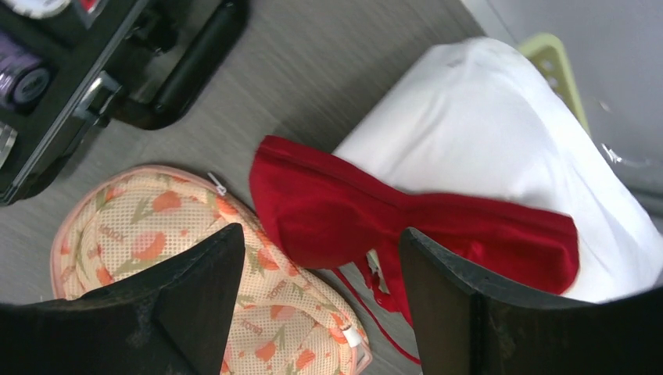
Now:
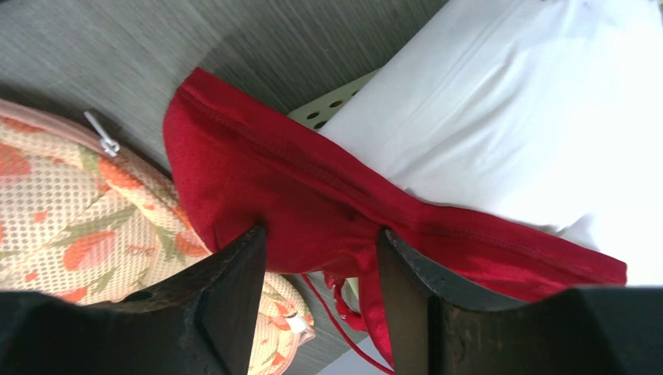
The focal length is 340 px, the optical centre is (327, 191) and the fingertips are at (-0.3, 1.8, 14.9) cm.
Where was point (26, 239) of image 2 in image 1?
[176, 247]
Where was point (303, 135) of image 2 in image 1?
[325, 158]
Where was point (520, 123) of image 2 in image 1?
[449, 131]
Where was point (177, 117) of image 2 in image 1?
[258, 160]
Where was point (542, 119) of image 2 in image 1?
[465, 127]
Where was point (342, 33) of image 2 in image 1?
[352, 110]
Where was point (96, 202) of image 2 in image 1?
[212, 225]
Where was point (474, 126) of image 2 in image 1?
[423, 137]
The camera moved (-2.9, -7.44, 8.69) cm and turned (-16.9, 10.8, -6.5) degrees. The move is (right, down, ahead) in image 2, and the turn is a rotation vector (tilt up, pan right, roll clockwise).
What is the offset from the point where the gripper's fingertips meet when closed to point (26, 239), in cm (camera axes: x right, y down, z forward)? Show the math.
Match in image 1: (176, 247)
Lens distortion: small
With the camera's turn undone = (176, 247) rotated by (16.9, -10.8, 6.5) degrees = (90, 123)
Parallax in y = 123 - 239 = -116 px
Pixels from centre = 123 - 191 = -68 px
Depth = (focal length * move down - pixels from centre * move ahead) / parallax = (340 * (-7.44) - (-68) * 8.69) / (-116) = (-2529.6 - (-590.92)) / (-116) = -1938.68 / (-116) = 16.7 cm
Right of the camera: about -15.0 cm
Down from the camera: about 2.4 cm
From the fingertips = (right, down, depth) - fingertips = (-15.0, 2.4, 16.7) - (-0.3, 1.8, 14.9) = (-14.7, 0.6, 1.8) cm
Between the fingers? no
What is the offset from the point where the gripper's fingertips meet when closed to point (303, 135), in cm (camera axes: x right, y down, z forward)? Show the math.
Match in image 1: (325, 158)
Lens distortion: small
With the camera's turn undone = (325, 158) rotated by (16.9, -10.8, 6.5) degrees = (267, 45)
Parallax in y = 45 - 135 = -90 px
Pixels from centre = 45 - 191 = -146 px
Depth = (focal length * move down - pixels from centre * move ahead) / parallax = (340 * (-7.44) - (-146) * 8.69) / (-90) = (-2529.6 - (-1268.74)) / (-90) = -1260.86 / (-90) = 14.0 cm
Right of the camera = (x - centre x) * depth / focal length = (303 - 327) * 14.0 / 340 = -1.0 cm
Down from the camera = (y - centre y) * depth / focal length = (135 - 191) * 14.0 / 340 = -2.3 cm
From the fingertips = (right, down, depth) - fingertips = (-1.0, -2.3, 14.0) - (-0.3, 1.8, 14.9) = (-0.7, -4.1, -0.9) cm
Between the fingers? no
